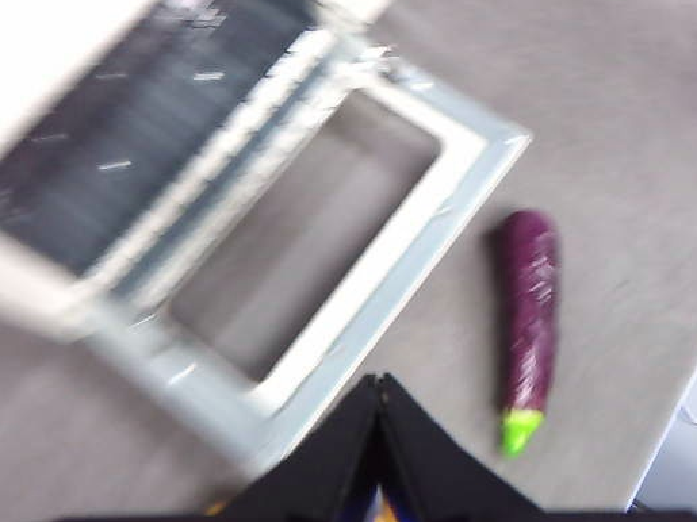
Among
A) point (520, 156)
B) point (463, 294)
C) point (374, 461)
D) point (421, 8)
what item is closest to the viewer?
point (374, 461)

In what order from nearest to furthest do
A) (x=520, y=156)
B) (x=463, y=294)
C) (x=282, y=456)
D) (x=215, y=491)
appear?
(x=282, y=456)
(x=215, y=491)
(x=463, y=294)
(x=520, y=156)

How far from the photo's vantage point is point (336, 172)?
0.478 meters

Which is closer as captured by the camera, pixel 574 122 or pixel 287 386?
pixel 287 386

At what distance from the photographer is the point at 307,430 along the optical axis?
0.379 metres

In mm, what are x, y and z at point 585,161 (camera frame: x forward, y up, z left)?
(472, 77, -184)

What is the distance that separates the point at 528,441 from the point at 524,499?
35.7 cm

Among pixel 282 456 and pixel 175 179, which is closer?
pixel 282 456

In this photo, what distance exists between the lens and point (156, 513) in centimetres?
41.0

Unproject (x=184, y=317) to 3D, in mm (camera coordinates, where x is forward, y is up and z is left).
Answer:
(449, -41, 118)

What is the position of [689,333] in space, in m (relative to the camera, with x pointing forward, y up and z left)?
(0.426, -0.051, -0.242)

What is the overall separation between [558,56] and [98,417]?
0.447 metres

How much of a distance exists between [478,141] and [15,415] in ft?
1.227

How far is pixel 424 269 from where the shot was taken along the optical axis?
1.329 ft

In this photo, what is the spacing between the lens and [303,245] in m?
0.461

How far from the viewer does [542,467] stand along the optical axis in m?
0.405

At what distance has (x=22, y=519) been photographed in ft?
1.356

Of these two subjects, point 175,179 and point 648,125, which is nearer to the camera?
point 175,179

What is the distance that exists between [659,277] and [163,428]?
368mm

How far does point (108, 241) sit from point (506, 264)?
275mm

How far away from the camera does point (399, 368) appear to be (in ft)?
1.413

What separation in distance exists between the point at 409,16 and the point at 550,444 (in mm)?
359

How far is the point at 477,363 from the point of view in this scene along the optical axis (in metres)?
0.428
